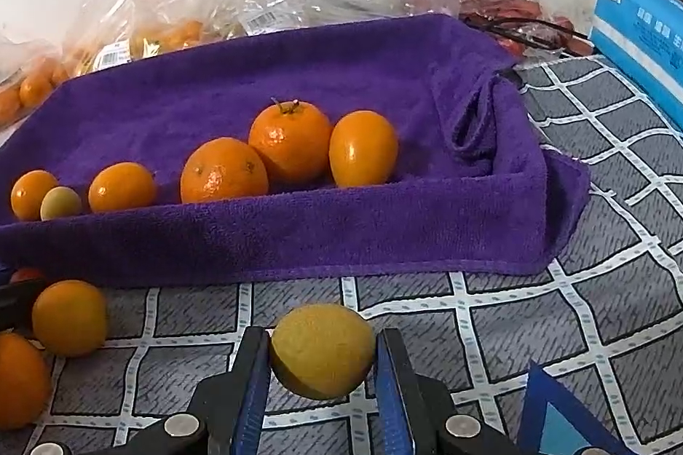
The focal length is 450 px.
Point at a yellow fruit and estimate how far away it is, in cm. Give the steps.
Location: (323, 351)
Endpoints: (271, 352), (374, 352)
Span in pixels = 374 - 271 = 103 px
True span ≈ 2.6 cm
Depth = focal length · true span / span in pixels = 450 · 2.6 / 103 = 11.4 cm
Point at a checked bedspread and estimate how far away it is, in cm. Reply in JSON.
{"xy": [678, 314], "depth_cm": 11.9}
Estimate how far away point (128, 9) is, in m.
0.373
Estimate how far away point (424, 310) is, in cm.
15.7
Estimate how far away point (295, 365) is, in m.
0.107
